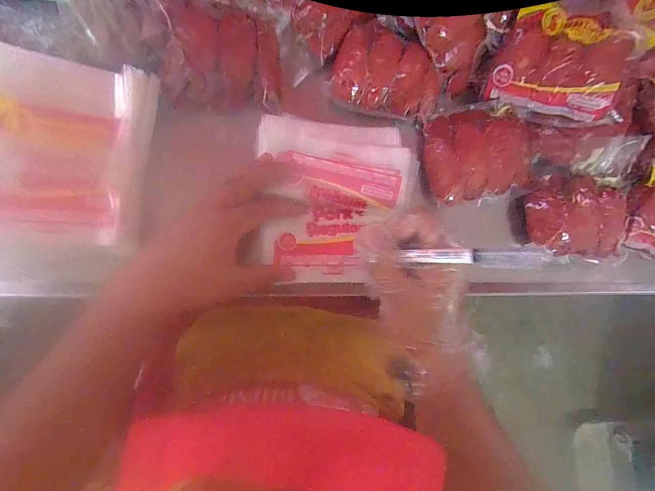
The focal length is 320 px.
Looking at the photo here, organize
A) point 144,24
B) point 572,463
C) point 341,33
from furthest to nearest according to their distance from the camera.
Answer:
1. point 572,463
2. point 341,33
3. point 144,24

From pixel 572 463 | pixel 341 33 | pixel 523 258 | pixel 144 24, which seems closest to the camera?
pixel 523 258

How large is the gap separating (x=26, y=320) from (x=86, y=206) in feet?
1.048

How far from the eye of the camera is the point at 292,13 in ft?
1.217

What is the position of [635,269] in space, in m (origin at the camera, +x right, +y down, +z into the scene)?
(0.393, 0.031, 0.414)

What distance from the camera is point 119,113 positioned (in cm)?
33.0

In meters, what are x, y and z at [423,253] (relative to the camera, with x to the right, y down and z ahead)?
(0.081, 0.006, 0.272)

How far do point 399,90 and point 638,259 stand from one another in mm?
365

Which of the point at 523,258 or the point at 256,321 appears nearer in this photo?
the point at 523,258

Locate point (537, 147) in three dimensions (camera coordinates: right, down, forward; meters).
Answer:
(0.256, -0.119, 0.394)

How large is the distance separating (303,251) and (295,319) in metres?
0.109

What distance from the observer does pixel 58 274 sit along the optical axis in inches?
13.00

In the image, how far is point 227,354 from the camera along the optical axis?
39.7cm

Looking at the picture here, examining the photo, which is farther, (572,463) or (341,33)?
(572,463)

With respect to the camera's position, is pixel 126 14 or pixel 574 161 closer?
pixel 126 14

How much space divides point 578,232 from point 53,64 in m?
0.578

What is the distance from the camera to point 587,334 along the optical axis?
4.013 ft

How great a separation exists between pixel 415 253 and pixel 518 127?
0.740ft

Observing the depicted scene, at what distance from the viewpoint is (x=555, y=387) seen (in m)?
1.195

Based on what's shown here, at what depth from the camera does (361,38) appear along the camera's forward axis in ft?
1.198

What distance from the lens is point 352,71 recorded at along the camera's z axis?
36.5cm

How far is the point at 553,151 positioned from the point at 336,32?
0.293 m

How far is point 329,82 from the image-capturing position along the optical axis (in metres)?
0.374
